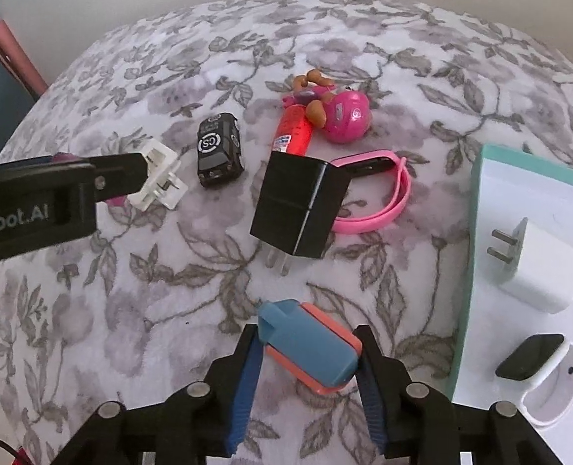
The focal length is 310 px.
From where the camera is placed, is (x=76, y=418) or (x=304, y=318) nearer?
(x=304, y=318)

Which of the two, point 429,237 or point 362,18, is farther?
point 362,18

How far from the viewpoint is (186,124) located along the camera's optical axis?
0.263 metres

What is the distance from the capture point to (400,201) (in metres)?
0.175

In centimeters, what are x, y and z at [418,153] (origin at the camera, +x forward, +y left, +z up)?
(19.4, -9.1, 5.7)

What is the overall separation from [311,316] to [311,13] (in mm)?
393

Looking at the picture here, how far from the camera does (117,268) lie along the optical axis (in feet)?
0.683

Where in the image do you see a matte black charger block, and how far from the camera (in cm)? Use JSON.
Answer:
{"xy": [298, 206], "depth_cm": 15.0}

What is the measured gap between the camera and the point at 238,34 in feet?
1.097

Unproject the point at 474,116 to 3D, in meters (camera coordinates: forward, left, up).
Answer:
(0.195, -0.147, 0.095)

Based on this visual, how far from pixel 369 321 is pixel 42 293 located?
289 millimetres

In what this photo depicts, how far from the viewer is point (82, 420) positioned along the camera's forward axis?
158 millimetres

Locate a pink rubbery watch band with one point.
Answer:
(377, 201)

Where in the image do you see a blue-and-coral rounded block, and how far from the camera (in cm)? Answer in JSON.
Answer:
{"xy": [311, 350], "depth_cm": 9.0}

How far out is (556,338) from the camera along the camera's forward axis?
9.6cm

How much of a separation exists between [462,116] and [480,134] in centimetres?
2.1

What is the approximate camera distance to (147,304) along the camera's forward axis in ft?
0.618

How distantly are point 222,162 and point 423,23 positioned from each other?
11.70 inches

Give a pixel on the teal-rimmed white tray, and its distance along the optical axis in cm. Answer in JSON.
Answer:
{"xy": [476, 211], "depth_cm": 13.8}

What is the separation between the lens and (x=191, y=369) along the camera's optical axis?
0.534 feet

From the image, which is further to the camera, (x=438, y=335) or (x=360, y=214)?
(x=360, y=214)
